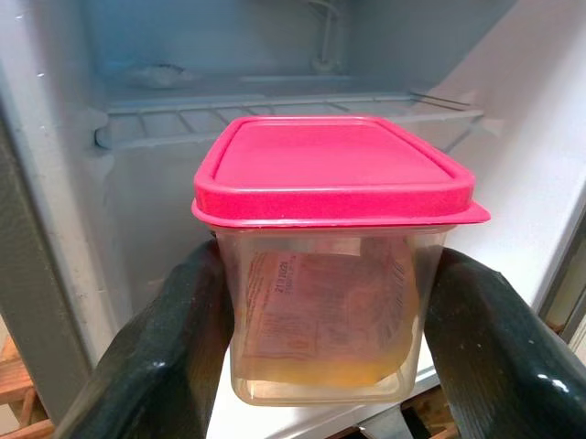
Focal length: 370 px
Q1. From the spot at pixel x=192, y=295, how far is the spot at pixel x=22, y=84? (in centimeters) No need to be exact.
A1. 10 centimeters.

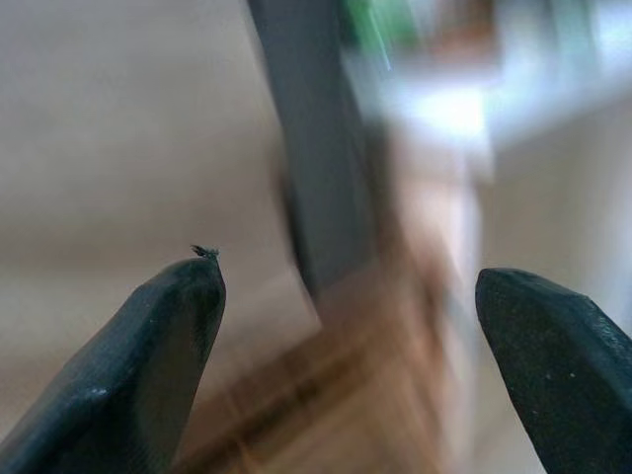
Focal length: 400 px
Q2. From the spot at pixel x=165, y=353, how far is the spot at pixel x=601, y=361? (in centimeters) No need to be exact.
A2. 7 centimeters.

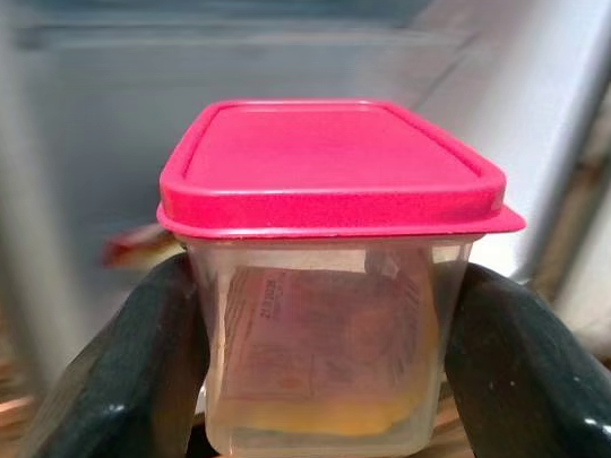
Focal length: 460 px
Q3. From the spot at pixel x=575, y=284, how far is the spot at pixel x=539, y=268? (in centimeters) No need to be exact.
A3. 4 centimeters.

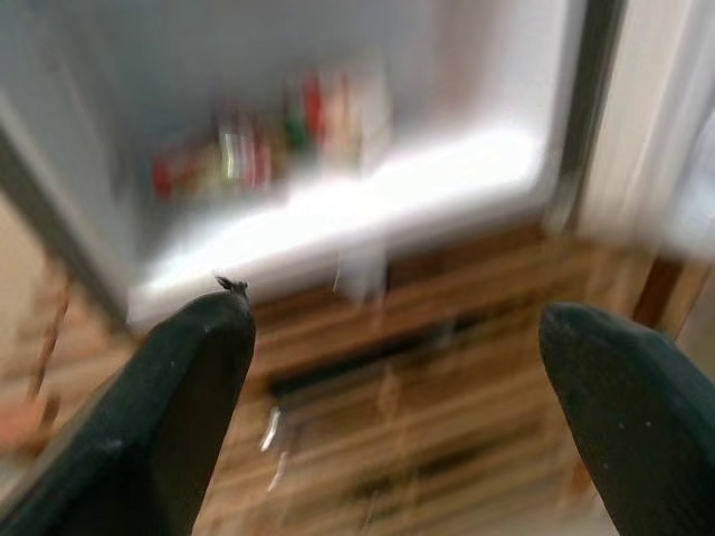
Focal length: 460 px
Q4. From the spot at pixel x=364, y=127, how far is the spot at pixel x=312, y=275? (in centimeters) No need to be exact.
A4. 15 centimeters.

